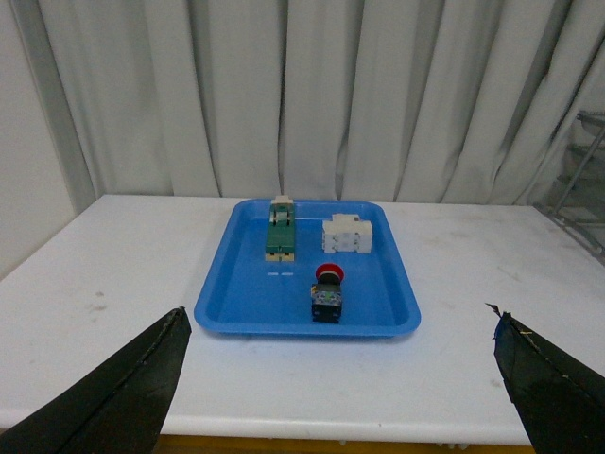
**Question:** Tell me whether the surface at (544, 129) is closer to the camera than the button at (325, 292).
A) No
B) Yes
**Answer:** A

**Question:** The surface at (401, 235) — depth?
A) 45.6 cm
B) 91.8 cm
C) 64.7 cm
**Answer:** C

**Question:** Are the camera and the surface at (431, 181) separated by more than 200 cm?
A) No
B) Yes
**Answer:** A

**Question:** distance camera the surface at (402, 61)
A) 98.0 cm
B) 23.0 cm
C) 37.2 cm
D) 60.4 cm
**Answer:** D

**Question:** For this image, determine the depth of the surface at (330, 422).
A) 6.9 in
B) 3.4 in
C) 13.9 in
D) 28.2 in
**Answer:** C

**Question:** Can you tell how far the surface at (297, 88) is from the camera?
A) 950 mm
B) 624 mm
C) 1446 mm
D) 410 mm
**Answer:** B

